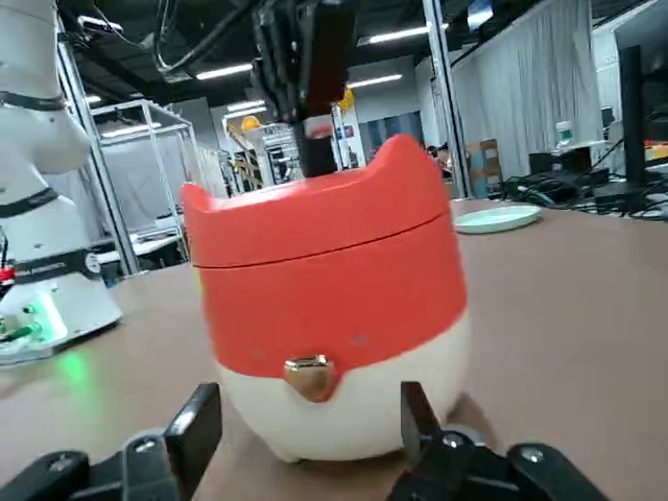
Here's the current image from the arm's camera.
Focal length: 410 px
Prompt: Which is closer to the camera if you compare the spot at pixel <409, 473> and the spot at pixel <515, 243>?
Response: Closer: the spot at pixel <409, 473>

Prompt: Depth-wise, the spot at pixel <324, 307> or the spot at pixel <567, 391>: which comes first?
Response: The spot at pixel <324, 307> is the nearer one.

Prompt: From the camera, how far is the spot at pixel <256, 278>?
Response: Estimated at 20.3 centimeters.

Prompt: So is the spot at pixel <305, 335> further from the camera than 16 centimeters, would you say?
Response: Yes.

Prompt: What distance is there between the spot at pixel <567, 391> and the spot at pixel <324, 307>?
Response: Approximately 20.3 centimeters.

Prompt: How far does the spot at pixel <187, 210> lie from the point of view of this shot?
Response: The spot at pixel <187, 210> sits about 22.6 centimeters away.

